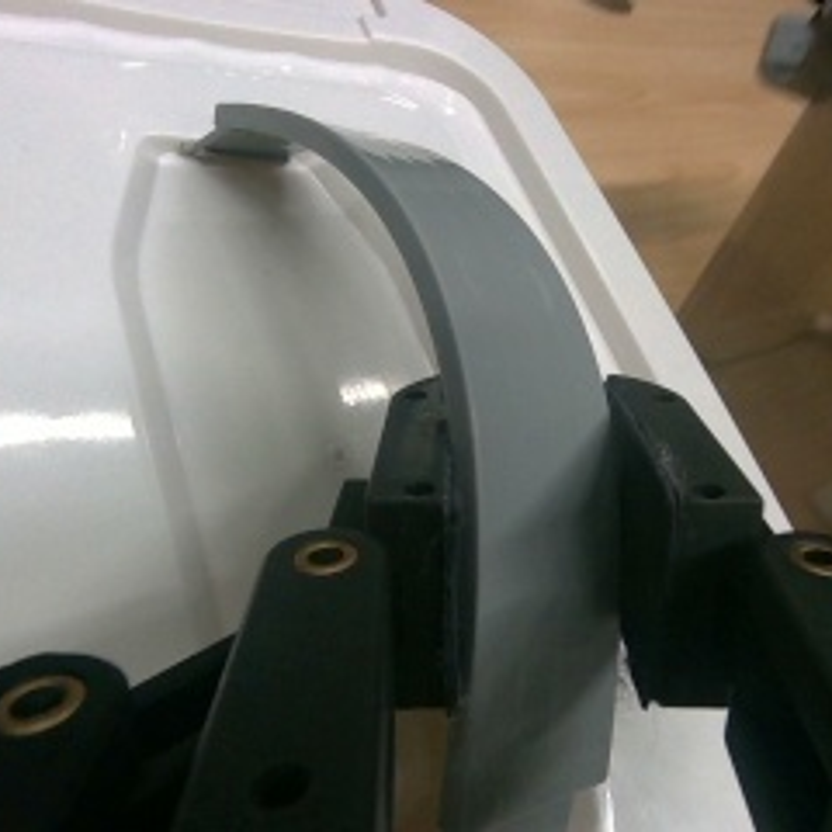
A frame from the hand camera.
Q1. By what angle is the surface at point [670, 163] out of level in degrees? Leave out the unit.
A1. 0

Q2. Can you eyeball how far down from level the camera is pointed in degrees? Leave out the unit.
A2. 52

